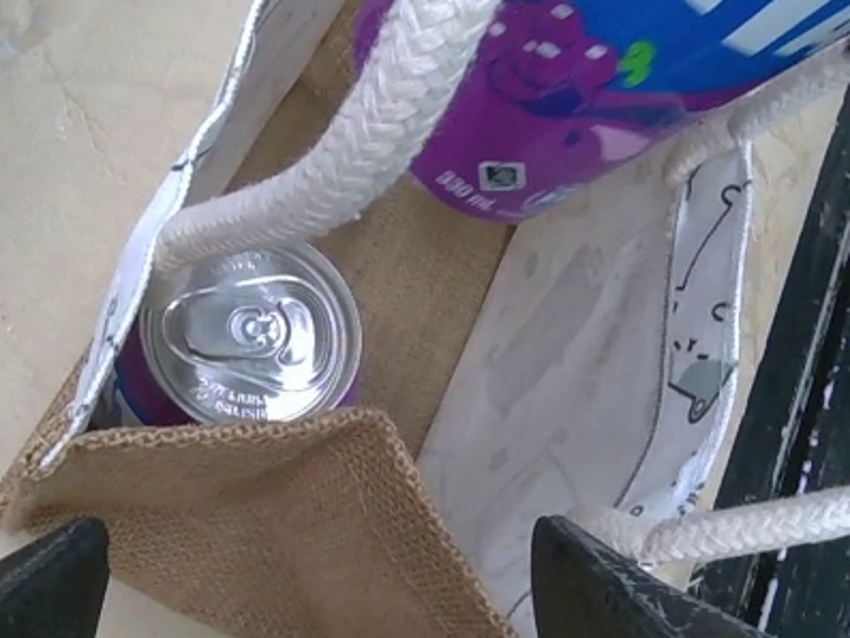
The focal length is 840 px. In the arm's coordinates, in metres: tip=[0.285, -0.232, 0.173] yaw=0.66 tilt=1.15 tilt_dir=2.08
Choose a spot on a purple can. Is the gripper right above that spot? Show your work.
Purple can: at (240, 337)
Going straight down, the gripper lands at: (206, 587)
Gap right in the image ≈ -0.009 m (measured in the arm's xy plane; from this camera angle, the point appears right of the landing spot)
Gap up in the image ≈ 0.052 m
Image right, in the arm's axes = (cos(yaw), sin(yaw)) = (cos(0.66), sin(0.66)) = (0.790, 0.613)
Image up, in the arm's axes = (-sin(yaw), cos(yaw)) = (-0.613, 0.790)
Move = gap right × image right + gap up × image up = -0.009 × (0.790, 0.613) + 0.052 × (-0.613, 0.790) = (-0.039, 0.036) m
Goal = tip + move = (0.285, -0.232) + (-0.039, 0.036) = (0.246, -0.196) m
Length of the move = √((-0.039)² + 0.036²) = 0.053 m
Lined up (within 0.02 m)? 0.053 ≥ 0.02, so no
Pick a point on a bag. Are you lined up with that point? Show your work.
Bag: at (521, 367)
Going straight down, the gripper lands at: (206, 587)
Gap right in the image ≈ 0.106 m
Gap up in the image ≈ 0.079 m
Image right, in the arm's axes = (cos(yaw), sin(yaw)) = (cos(0.66), sin(0.66)) = (0.790, 0.613)
Image up, in the arm's axes = (-sin(yaw), cos(yaw)) = (-0.613, 0.790)
Move = gap right × image right + gap up × image up = 0.106 × (0.790, 0.613) + 0.079 × (-0.613, 0.790) = (0.035, 0.127) m
Goal = tip + move = (0.285, -0.232) + (0.035, 0.127) = (0.320, -0.105) m
Length of the move = √(0.035² + 0.127²) = 0.132 m
Lined up (within 0.02 m)? 0.132 ≥ 0.02, so no
